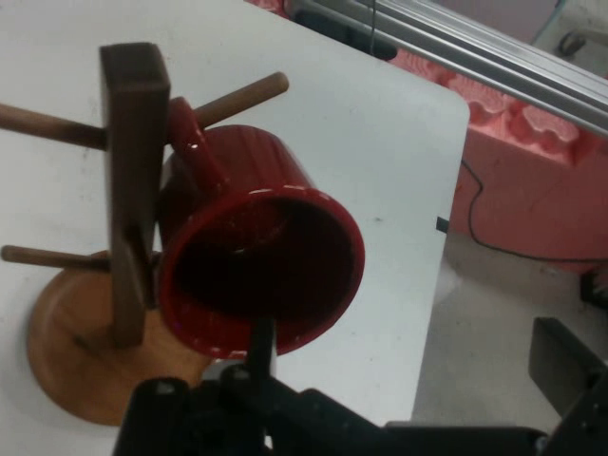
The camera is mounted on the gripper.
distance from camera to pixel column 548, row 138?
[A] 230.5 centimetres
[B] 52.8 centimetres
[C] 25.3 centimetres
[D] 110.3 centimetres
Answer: D
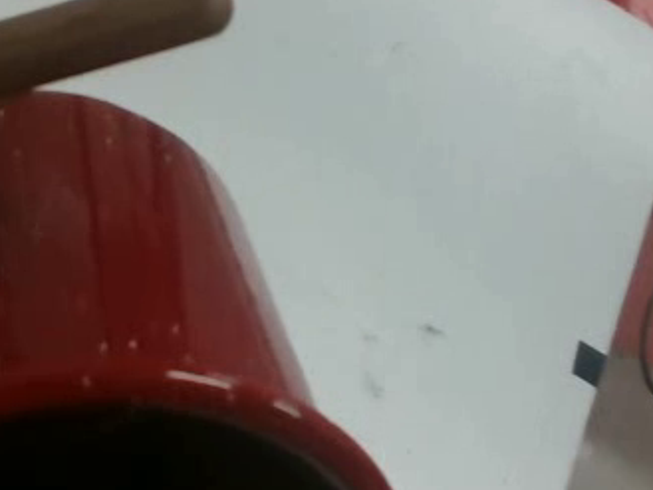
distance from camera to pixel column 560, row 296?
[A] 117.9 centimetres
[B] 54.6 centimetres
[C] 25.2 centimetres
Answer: B
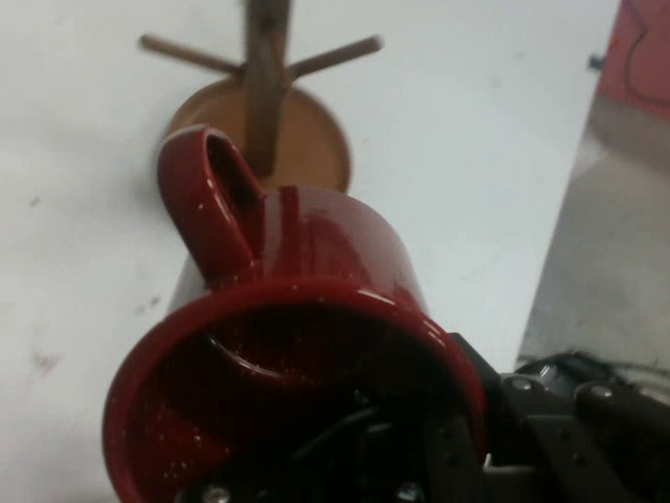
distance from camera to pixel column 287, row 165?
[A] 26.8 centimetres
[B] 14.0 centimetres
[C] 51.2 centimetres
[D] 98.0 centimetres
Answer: C
